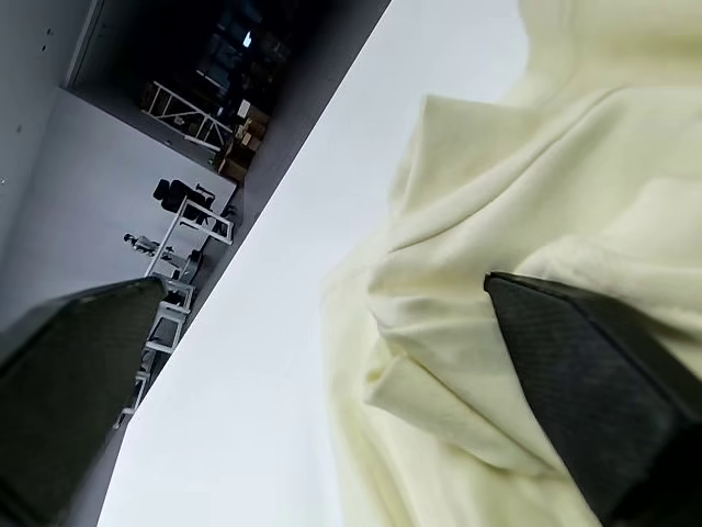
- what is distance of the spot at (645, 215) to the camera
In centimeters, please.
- 8.4 cm
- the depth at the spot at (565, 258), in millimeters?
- 88 mm
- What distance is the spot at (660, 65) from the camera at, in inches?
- 3.8 in
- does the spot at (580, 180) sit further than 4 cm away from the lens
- Yes
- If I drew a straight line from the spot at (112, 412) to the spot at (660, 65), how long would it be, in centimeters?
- 17.4 cm
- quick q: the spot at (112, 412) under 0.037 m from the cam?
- No
